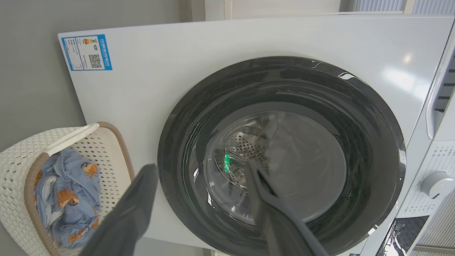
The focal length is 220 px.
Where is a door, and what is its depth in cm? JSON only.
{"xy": [190, 120], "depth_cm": 39.8}
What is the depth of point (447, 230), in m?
1.31
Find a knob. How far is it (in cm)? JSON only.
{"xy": [436, 184], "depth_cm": 37.1}
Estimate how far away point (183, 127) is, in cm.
40.7
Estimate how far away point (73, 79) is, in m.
0.45
